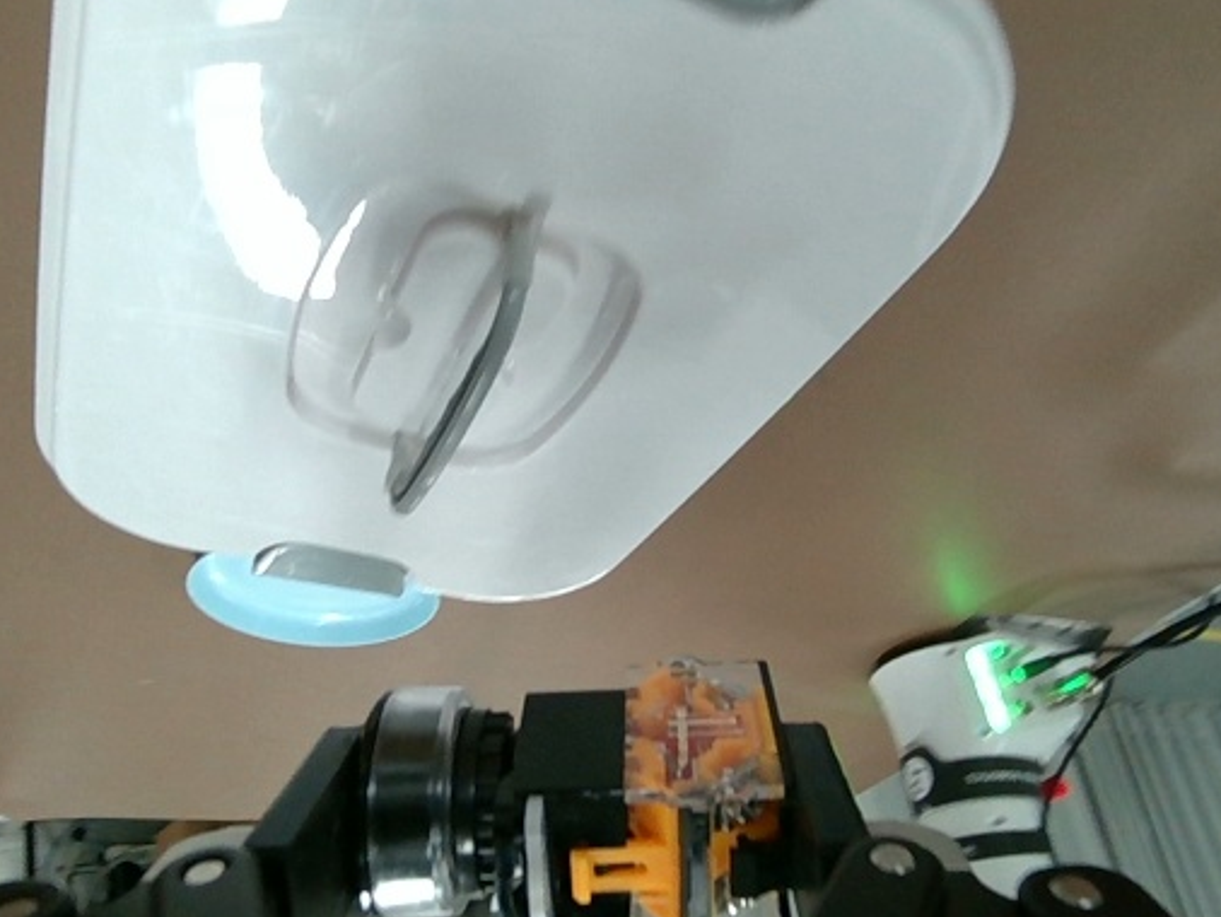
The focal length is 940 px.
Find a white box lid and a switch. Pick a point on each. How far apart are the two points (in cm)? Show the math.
White box lid: pixel (462, 153), depth: about 24.7 cm
Switch: pixel (691, 768), depth: about 13.7 cm
Offset across the image: about 13.3 cm
Depth offset = 24.7 - 13.7 = 11.0 cm
Distance = sqrt(offset across the image^2 + depth offset^2) = sqrt(13.3^2 + 11.0^2) = 17.3 cm
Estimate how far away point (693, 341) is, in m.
0.311
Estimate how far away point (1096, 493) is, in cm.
70.7
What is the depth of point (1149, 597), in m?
0.872
